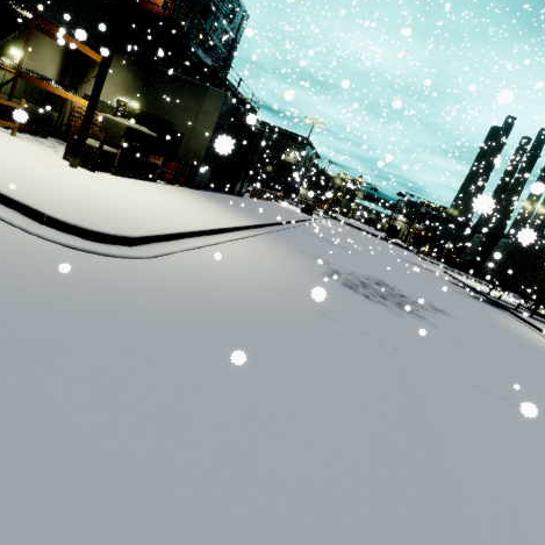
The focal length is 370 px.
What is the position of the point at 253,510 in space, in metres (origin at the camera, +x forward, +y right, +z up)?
(2.62, -0.12, -1.58)

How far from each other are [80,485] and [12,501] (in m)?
0.34

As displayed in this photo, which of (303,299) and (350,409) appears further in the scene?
(303,299)

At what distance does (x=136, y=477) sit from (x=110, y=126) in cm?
1243

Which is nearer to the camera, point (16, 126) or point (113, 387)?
point (113, 387)

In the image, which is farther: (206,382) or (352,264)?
(352,264)

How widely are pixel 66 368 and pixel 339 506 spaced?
2.43 meters

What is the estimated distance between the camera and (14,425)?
250 cm

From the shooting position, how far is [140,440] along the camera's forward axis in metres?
2.79

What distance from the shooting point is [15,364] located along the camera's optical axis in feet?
9.86

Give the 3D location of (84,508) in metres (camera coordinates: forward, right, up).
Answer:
(2.20, -1.05, -1.31)

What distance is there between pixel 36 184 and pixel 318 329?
6241mm

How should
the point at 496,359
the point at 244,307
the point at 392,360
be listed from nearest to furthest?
the point at 244,307
the point at 392,360
the point at 496,359

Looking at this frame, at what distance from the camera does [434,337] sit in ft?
31.6

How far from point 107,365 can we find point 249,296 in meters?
3.57

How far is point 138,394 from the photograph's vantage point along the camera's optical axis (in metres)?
3.24

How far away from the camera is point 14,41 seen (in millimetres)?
15273

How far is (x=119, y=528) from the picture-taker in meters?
2.17

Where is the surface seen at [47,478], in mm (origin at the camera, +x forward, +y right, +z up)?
(2275, -1308, -1185)

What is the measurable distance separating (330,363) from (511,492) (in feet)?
7.91

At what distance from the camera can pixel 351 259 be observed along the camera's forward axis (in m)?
18.8

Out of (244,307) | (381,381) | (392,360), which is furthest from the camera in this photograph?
(392,360)

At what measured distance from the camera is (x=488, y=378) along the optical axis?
315 inches
